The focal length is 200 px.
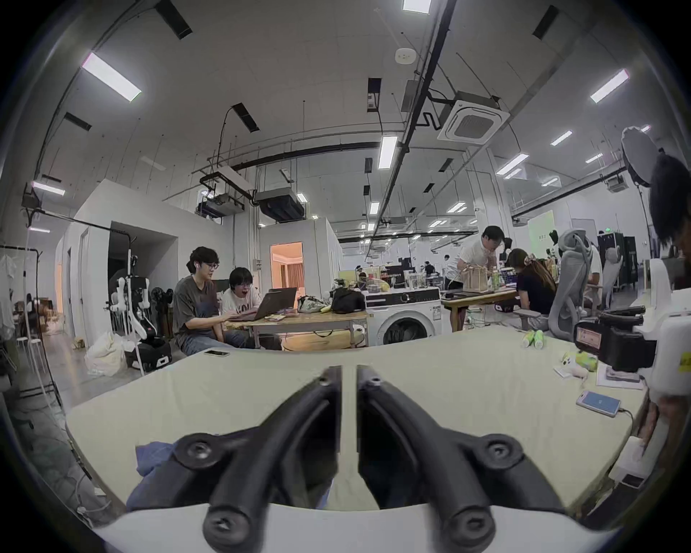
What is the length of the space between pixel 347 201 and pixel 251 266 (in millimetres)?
4886

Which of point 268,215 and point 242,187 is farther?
point 268,215

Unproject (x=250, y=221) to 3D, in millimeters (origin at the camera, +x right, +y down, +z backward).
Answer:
(-3085, -1791, -6042)

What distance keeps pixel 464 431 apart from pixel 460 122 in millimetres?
3771

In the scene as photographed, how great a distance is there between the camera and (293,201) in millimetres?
5448

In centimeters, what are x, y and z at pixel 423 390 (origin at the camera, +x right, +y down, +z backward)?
(25.7, 37.7, -58.3)

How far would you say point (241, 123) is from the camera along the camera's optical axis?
398.5 centimetres

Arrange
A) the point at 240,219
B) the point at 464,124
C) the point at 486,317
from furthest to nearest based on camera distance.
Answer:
1. the point at 240,219
2. the point at 486,317
3. the point at 464,124

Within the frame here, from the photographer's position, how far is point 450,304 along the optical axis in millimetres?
1457

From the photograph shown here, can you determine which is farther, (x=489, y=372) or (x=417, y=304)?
(x=417, y=304)

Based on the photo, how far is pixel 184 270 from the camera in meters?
3.977

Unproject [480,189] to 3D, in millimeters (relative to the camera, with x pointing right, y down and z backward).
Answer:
(4522, -2964, -5541)

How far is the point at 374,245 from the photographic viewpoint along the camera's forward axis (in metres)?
8.593

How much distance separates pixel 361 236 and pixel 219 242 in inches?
221.14

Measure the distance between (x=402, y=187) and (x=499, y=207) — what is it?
435.7 centimetres

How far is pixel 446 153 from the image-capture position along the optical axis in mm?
5984

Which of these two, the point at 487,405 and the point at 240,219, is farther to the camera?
the point at 240,219

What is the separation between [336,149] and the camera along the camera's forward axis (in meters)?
3.705

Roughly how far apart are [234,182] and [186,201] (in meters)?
2.677

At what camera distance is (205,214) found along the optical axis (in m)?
5.162

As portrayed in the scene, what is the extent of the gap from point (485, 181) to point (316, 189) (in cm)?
655.7

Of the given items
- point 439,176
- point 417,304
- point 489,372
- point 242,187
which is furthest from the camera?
point 439,176

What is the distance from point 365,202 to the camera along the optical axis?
28.006 ft
